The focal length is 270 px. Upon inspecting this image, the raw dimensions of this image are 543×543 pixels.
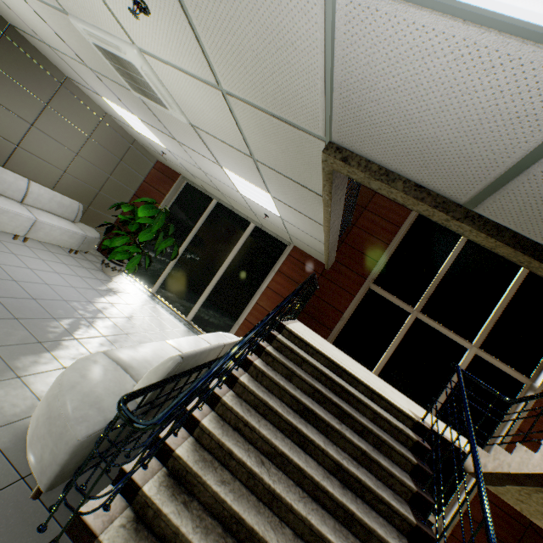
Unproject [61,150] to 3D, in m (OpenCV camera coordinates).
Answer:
(-4.64, -2.67, 6.00)

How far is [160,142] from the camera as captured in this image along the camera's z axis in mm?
5641

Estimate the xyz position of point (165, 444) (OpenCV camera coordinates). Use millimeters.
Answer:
(-932, 1524, 2396)

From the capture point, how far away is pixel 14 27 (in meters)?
4.41

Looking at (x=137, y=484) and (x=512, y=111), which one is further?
(x=137, y=484)

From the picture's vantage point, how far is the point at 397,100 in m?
1.29

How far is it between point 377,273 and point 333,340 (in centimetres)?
196

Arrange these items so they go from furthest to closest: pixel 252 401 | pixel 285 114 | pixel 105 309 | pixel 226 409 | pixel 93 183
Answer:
pixel 93 183, pixel 105 309, pixel 252 401, pixel 226 409, pixel 285 114

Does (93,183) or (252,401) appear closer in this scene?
(252,401)

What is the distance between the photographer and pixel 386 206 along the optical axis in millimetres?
6730

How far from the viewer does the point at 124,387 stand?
2.55 m

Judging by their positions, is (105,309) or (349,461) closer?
(349,461)

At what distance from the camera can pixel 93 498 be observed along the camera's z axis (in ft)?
5.89

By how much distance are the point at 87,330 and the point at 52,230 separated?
3153 millimetres

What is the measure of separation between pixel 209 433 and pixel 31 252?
17.7 feet

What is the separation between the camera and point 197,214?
7.93m

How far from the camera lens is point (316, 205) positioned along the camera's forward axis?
3297mm

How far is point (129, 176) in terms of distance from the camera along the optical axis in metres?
7.77

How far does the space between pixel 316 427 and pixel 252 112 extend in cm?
342

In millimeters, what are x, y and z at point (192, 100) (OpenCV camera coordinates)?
(-801, -1725, 2740)

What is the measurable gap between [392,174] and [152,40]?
7.05 ft

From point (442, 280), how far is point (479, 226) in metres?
5.48

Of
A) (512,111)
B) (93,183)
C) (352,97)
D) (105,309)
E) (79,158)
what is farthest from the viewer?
(93,183)
